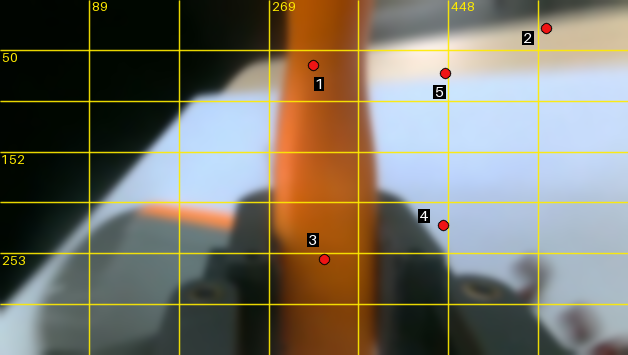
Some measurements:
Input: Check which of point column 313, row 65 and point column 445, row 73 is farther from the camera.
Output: point column 445, row 73
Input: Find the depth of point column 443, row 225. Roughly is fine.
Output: approx. 254 mm
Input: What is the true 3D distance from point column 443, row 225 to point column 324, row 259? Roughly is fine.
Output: approx. 186 mm
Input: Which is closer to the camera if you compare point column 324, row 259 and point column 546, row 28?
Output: point column 324, row 259
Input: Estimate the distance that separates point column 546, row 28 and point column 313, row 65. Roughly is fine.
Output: approx. 369 mm
